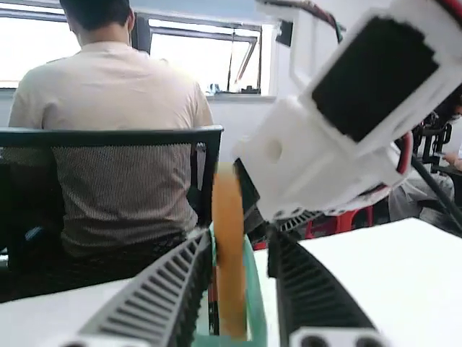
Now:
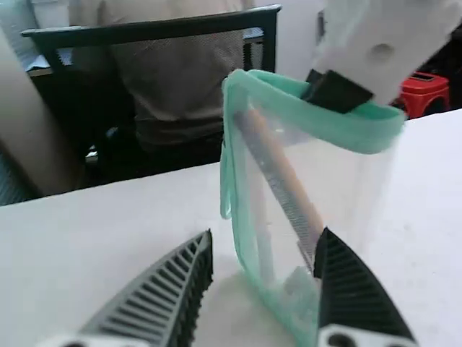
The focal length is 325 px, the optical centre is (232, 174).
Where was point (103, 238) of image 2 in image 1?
out of view
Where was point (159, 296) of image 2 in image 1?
on the gripper
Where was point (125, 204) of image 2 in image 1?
[43, 328]
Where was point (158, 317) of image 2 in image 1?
on the gripper
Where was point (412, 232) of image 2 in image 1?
out of view
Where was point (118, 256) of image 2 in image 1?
out of view
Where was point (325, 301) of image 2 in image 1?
on the gripper
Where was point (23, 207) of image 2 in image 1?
out of view
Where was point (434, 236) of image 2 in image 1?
out of view
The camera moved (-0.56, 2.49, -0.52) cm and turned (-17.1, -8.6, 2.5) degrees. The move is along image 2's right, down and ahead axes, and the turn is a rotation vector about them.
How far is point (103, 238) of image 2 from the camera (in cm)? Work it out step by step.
Match in image 1: out of view, so can't triangulate
Depth by eye ≈ 44.3 cm
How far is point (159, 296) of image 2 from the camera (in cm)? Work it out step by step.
Match in image 1: it moves with the camera, so can't triangulate
Depth by eye ≈ 9.3 cm
